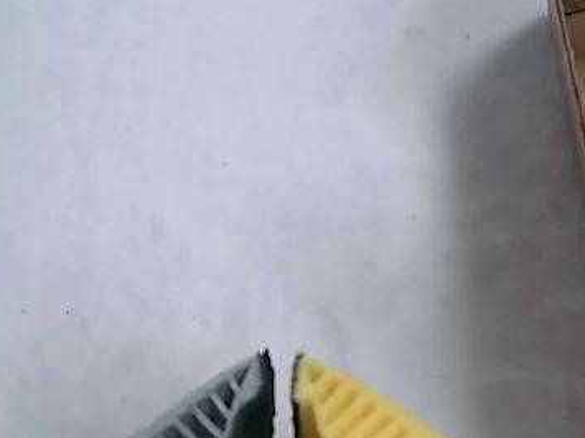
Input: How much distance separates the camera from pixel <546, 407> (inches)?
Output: 6.6 inches, roughly.
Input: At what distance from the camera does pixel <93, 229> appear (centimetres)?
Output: Looks like 23.4 centimetres.
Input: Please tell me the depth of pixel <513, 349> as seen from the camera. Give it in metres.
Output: Close to 0.176 metres.
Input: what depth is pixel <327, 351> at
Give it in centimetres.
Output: Somewhere near 19.1 centimetres.
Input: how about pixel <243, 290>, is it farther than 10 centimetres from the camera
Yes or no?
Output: Yes
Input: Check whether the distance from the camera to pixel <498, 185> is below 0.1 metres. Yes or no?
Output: No
